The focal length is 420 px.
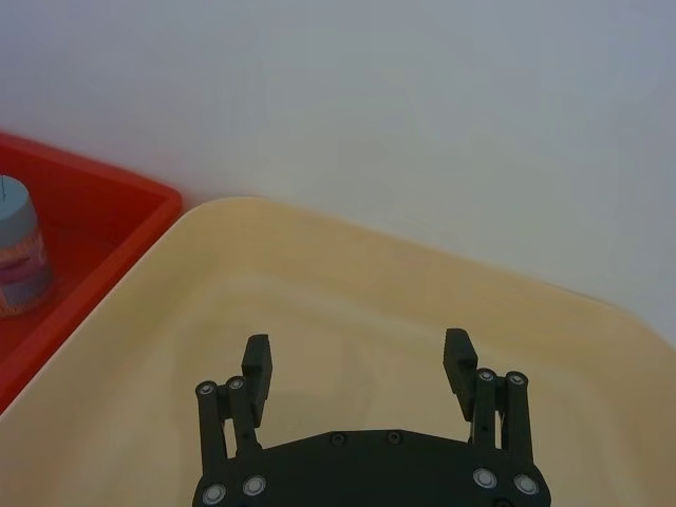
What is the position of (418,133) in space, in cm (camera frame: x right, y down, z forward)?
(4.7, -7.1, 24.5)

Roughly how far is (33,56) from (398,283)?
0.293 meters

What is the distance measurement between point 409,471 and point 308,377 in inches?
7.41

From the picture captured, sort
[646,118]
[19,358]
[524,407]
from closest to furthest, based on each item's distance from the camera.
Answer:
1. [524,407]
2. [19,358]
3. [646,118]

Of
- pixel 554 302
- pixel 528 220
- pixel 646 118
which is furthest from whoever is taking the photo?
pixel 554 302

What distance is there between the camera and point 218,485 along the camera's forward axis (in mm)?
101

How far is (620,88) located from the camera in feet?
0.673

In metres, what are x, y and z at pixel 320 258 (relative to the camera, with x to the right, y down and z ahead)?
(-0.014, 0.004, 0.310)

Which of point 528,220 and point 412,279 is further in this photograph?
point 412,279

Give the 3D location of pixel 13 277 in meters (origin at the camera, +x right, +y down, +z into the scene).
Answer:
(-0.194, 0.014, 0.244)

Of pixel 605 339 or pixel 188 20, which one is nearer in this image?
pixel 188 20

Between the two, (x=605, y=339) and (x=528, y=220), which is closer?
(x=528, y=220)

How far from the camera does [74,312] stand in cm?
20.4

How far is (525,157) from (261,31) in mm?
166

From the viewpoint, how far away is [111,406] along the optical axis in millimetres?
228

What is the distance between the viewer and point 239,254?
12.48 inches

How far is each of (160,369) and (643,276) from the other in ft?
1.038

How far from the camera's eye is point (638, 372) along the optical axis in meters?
0.305

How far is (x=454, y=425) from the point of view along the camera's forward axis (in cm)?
27.9

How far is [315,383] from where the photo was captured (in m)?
0.281

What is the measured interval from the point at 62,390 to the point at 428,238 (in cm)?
22.4

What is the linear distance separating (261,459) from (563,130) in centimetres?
22.0

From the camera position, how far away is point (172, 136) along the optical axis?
0.287m
